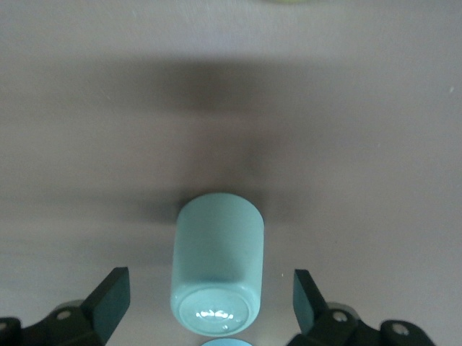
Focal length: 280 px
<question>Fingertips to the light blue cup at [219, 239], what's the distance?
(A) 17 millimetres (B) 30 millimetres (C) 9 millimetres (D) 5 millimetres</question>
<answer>B</answer>
